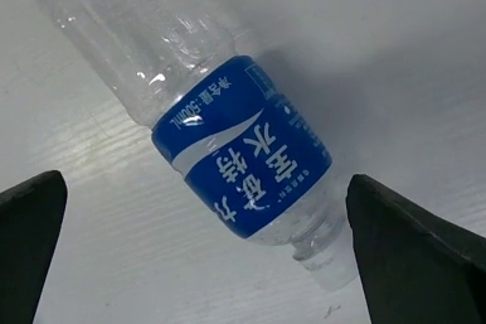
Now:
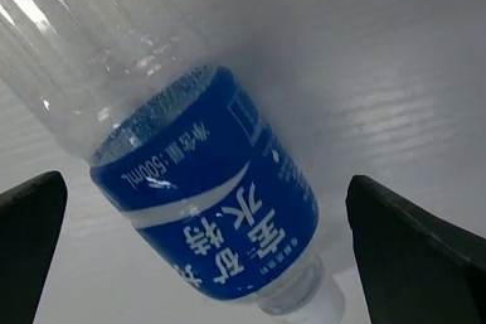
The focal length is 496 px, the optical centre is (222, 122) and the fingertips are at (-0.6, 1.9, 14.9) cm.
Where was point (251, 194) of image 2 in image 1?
[266, 130]
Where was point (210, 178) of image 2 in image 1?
[233, 118]
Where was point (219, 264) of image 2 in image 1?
[246, 189]
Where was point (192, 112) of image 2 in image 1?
[218, 71]
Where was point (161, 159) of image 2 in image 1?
[197, 102]
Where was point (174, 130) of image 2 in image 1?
[205, 82]
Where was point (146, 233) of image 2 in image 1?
[190, 179]
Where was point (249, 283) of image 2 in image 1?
[272, 206]
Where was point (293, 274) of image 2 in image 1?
[312, 211]
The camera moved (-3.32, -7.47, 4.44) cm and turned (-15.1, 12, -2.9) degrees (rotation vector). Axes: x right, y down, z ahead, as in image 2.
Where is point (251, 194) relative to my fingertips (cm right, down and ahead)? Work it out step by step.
In image 1: (266, 130)
Lens distortion: small
Corrected for the turn = (266, 130) rotated by (15.1, -12, 2.9) degrees = (164, -4)
Parallax in y = -4 - 194 = -198 px
Pixels from centre = -4 - 122 = -126 px
Depth = (focal length · move down - pixels from centre · move ahead) / parallax = (496 · (-7.47) - (-126) · 4.44) / (-198) = (-3705.12 - (-559.44)) / (-198) = -3145.68 / (-198) = 15.9 cm
Right of the camera = (x - centre x) · depth / focal length = (251 - 222) · 15.9 / 496 = 0.9 cm
Down from the camera = (y - centre y) · depth / focal length = (194 - 122) · 15.9 / 496 = 2.3 cm
Offset = (right, down, depth) - fingertips = (0.9, 2.3, 15.9) - (-0.6, 1.9, 14.9) = (1.5, 0.4, 1.0) cm
Between the fingers? maybe
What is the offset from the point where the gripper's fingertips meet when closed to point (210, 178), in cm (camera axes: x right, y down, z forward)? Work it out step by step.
In image 1: (233, 118)
Lens distortion: small
Corrected for the turn = (233, 118) rotated by (15.1, -12, 2.9) degrees = (129, -20)
Parallax in y = -20 - 178 = -198 px
Pixels from centre = -20 - 122 = -142 px
Depth = (focal length · move down - pixels from centre · move ahead) / parallax = (496 · (-7.47) - (-142) · 4.44) / (-198) = (-3705.12 - (-630.48)) / (-198) = -3074.64 / (-198) = 15.5 cm
Right of the camera = (x - centre x) · depth / focal length = (210 - 222) · 15.5 / 496 = -0.4 cm
Down from the camera = (y - centre y) · depth / focal length = (178 - 122) · 15.5 / 496 = 1.8 cm
Offset = (right, down, depth) - fingertips = (-0.4, 1.8, 15.5) - (-0.6, 1.9, 14.9) = (0.2, -0.1, 0.6) cm
Between the fingers? maybe
